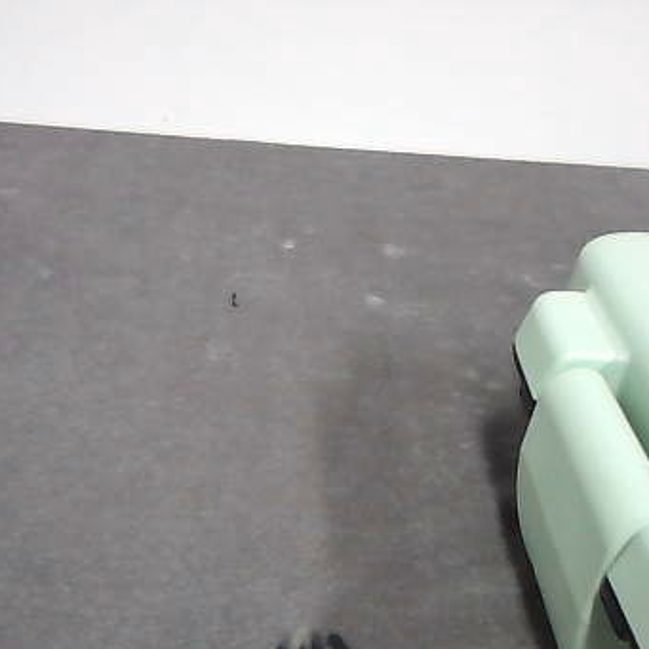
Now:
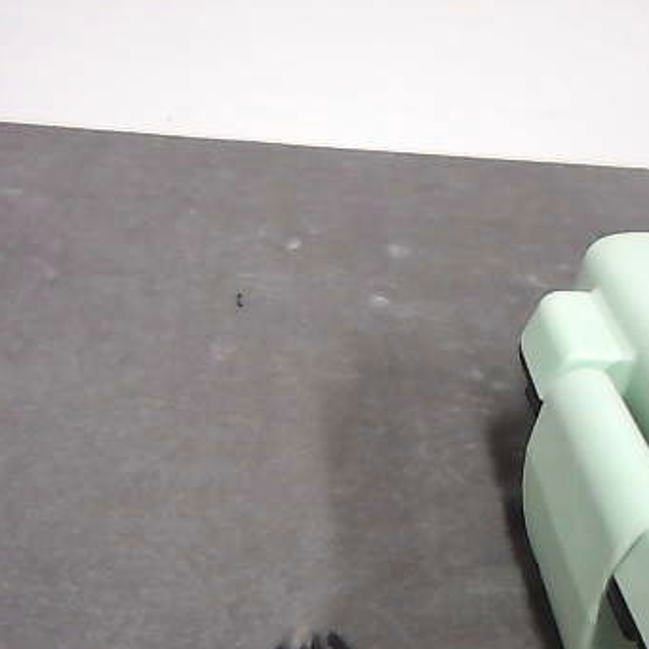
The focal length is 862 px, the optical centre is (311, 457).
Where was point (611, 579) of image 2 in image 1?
[604, 579]
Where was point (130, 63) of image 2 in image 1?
[125, 63]
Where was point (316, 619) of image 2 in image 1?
[312, 619]
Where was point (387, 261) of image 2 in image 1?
[382, 261]
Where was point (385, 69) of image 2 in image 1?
[381, 69]
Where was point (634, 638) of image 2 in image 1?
[627, 638]
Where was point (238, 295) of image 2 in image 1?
[233, 296]
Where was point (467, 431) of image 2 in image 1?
[462, 431]
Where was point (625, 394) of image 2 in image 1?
[618, 394]
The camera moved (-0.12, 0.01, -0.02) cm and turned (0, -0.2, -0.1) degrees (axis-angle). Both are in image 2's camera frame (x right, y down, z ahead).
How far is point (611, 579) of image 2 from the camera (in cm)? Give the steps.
Match in image 1: (604, 579)
Lens distortion: small
Corrected for the turn = (604, 579) rotated by (0, 0.2, 0.1) degrees = (607, 580)
Disparity in x = 607 - 611 = -4 px, too small to triangulate
Estimated depth ≈ 21.9 cm
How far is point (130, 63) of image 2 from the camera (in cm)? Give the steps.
Match in image 1: (125, 63)
Lens distortion: small
Corrected for the turn = (125, 63) rotated by (0, 0.2, 0.1) degrees = (129, 63)
Disparity in x = 129 - 130 = -1 px, too small to triangulate
Estimated depth ≈ 63.5 cm
